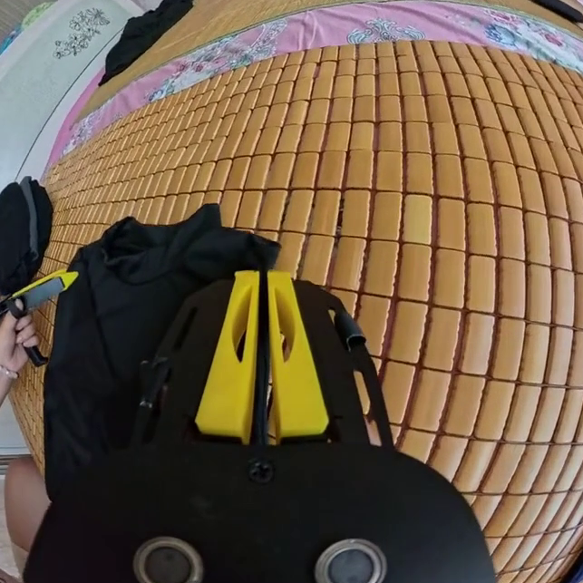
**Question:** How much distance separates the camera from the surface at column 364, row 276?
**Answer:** It's about 0.216 meters away.

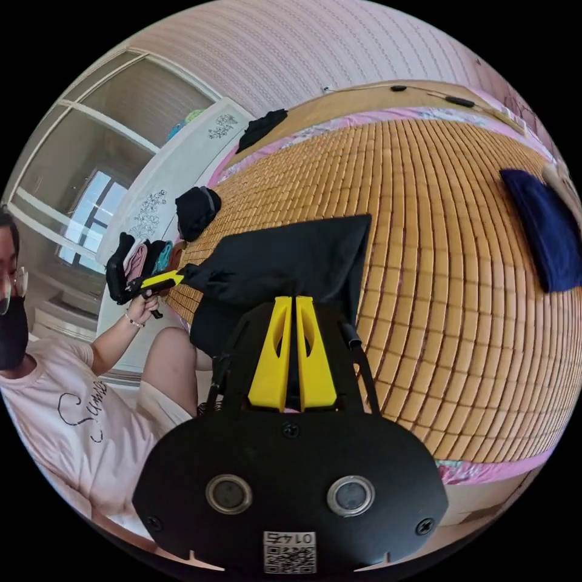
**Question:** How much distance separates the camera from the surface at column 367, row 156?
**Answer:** It's about 0.386 meters away.

